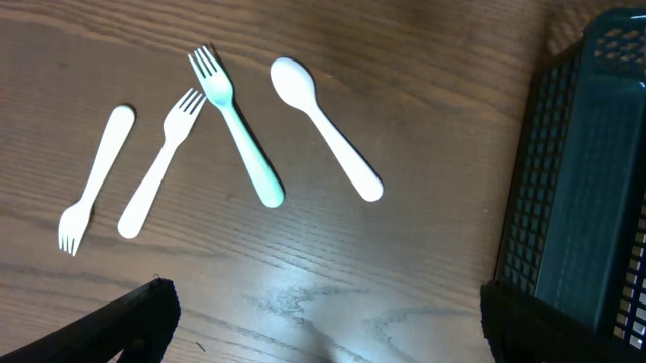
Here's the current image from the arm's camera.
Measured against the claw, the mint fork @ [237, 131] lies left.
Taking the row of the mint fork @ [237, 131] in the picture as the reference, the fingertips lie below it.
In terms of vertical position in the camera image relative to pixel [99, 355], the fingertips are further up.
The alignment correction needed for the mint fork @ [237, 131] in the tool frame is 8.3 centimetres to the left and 2.2 centimetres down.
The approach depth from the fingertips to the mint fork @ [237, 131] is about 22.8 centimetres.
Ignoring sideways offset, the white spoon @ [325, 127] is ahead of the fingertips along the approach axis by 22.9 centimetres.
